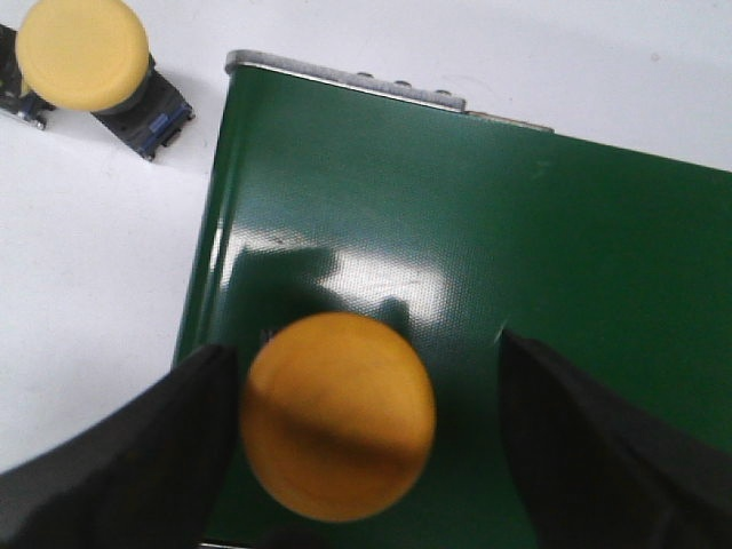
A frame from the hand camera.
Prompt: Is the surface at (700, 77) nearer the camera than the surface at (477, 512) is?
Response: No

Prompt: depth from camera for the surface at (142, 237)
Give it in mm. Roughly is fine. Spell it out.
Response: Two hundred forty-two millimetres

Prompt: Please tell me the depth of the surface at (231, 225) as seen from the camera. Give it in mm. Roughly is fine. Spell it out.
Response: One hundred eighty millimetres

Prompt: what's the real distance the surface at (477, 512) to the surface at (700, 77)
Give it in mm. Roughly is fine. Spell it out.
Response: Two hundred thirty-three millimetres

